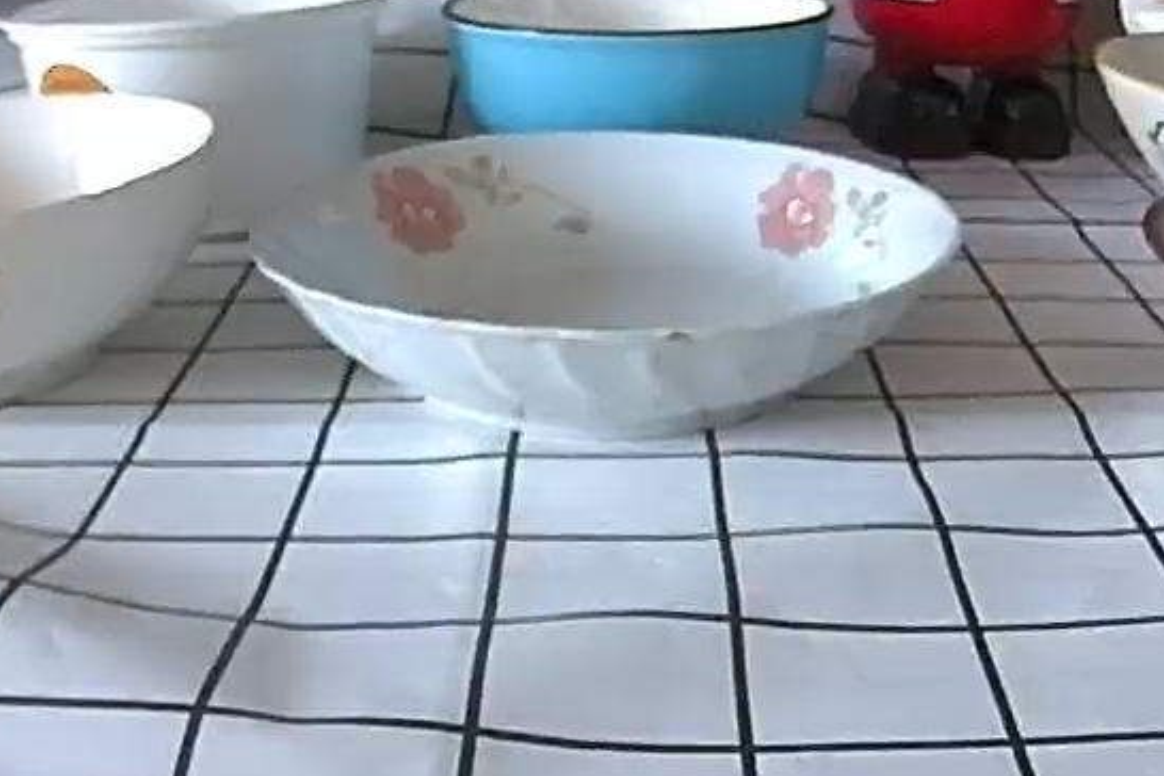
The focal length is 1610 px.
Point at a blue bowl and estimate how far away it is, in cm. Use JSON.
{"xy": [638, 54], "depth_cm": 50.7}
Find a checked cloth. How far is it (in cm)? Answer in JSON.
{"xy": [52, 632], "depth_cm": 29.4}
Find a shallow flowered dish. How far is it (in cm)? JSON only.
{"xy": [606, 278], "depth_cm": 48.8}
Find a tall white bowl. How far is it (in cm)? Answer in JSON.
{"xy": [201, 65], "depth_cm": 51.1}
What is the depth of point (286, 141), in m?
0.54
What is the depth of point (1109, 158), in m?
0.65
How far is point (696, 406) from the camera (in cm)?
37.8
